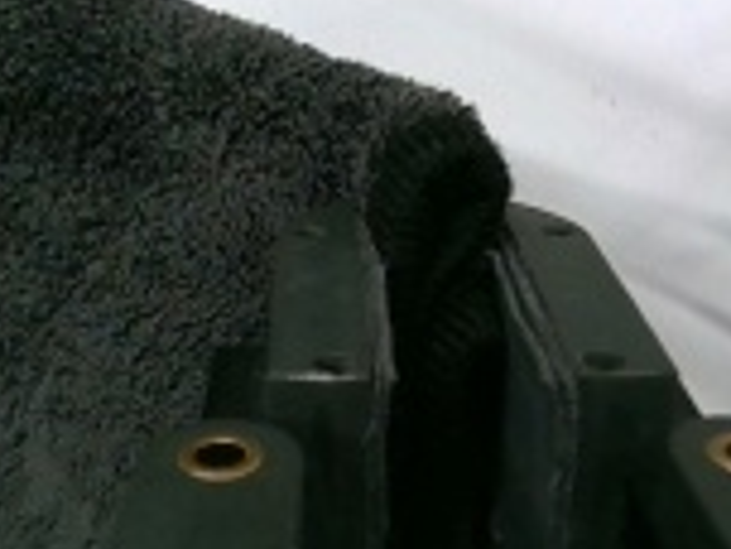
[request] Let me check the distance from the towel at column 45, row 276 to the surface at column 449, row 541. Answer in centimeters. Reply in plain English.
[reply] Between the towel at column 45, row 276 and the surface at column 449, row 541, the distance is 7.4 cm.
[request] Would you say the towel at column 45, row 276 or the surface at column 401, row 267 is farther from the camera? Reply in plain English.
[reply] Of the two, the towel at column 45, row 276 and the surface at column 401, row 267, the farther is the towel at column 45, row 276.
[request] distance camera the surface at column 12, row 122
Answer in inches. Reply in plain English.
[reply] Relative to the camera, the surface at column 12, row 122 sits at a depth of 5.7 in.
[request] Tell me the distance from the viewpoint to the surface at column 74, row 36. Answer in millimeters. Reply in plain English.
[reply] The distance between the lens and the surface at column 74, row 36 is 136 mm.
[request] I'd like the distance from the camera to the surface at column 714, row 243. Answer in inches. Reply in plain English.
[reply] The camera sees the surface at column 714, row 243 at a depth of 9.0 in.
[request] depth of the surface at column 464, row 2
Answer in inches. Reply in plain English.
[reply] Measured from the camera, the surface at column 464, row 2 is 11.7 in away.
